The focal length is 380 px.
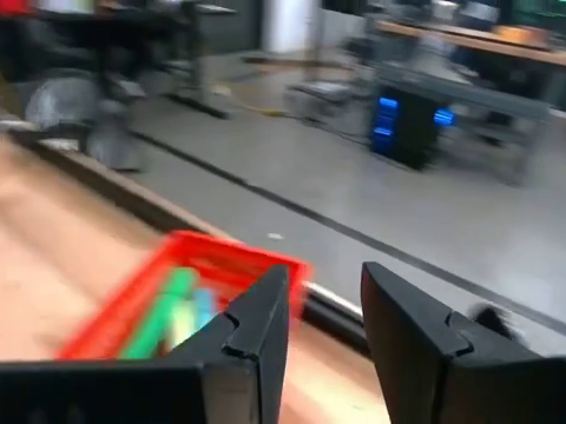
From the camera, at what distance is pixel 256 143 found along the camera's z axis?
2765mm

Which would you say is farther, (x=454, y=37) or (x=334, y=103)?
(x=334, y=103)

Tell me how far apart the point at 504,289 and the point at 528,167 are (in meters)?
1.364

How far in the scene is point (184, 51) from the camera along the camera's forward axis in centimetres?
381.7

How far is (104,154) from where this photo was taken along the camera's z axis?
7.625 ft

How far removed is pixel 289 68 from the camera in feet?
14.911

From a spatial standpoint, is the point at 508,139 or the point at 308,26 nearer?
the point at 508,139

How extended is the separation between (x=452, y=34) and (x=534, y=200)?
119.3 centimetres

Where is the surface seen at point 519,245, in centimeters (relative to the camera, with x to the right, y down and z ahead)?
(120.5, 17.1, 191.0)

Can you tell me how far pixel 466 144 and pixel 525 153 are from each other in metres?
0.433

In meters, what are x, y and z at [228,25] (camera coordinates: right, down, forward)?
(-0.632, -2.163, 4.437)

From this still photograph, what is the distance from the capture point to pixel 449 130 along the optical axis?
9.179 ft

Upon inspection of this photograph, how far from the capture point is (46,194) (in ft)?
1.444

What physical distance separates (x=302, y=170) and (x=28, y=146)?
2.001 meters

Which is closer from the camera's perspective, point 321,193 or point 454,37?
point 321,193

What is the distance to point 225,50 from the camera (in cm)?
458.6

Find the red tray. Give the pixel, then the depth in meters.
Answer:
(179, 293), 0.288 meters

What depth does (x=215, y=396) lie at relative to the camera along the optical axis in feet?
0.135
